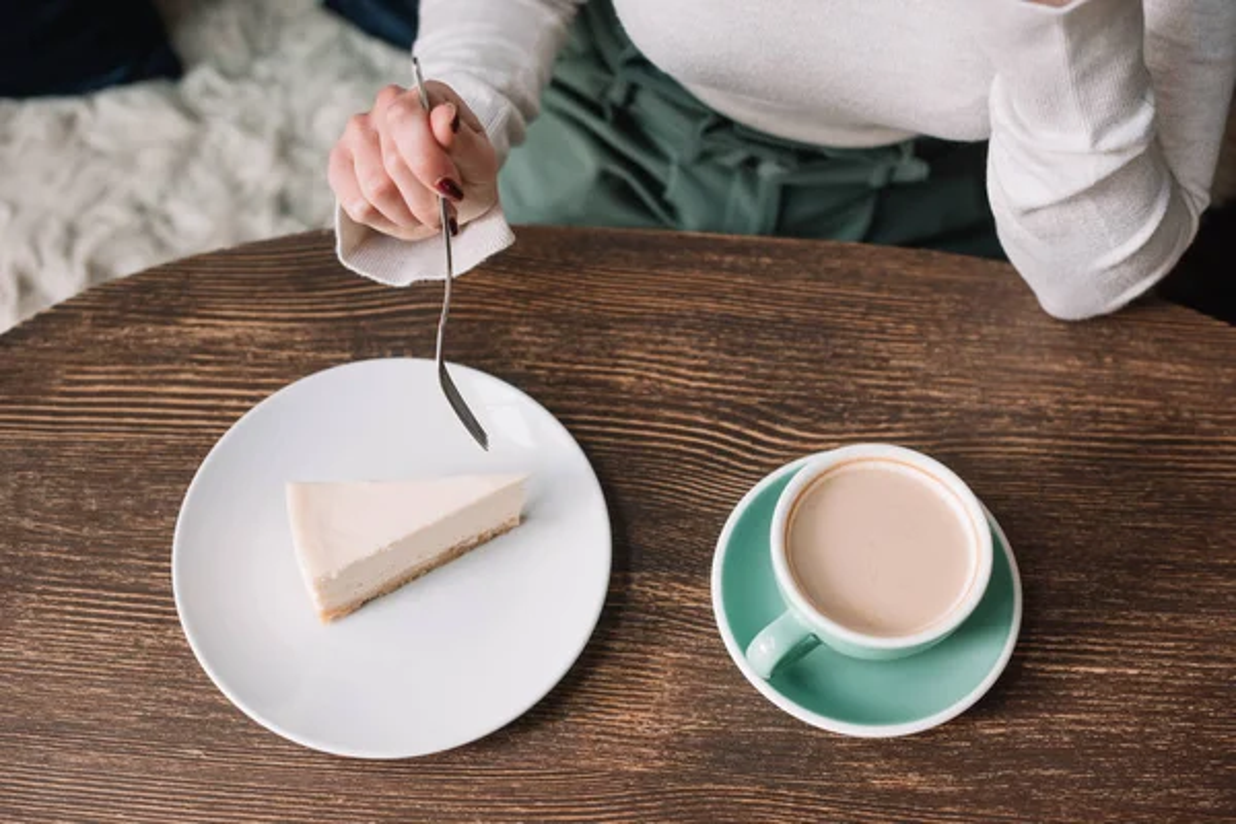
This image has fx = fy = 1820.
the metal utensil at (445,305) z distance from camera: 35.5 in
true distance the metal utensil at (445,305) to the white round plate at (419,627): 6.3 in
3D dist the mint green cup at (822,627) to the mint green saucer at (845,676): 1.8 in
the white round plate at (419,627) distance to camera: 33.7 in
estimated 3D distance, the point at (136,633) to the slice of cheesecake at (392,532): 5.0 in
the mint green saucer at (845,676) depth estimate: 32.6 in
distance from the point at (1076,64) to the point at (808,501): 9.5 in
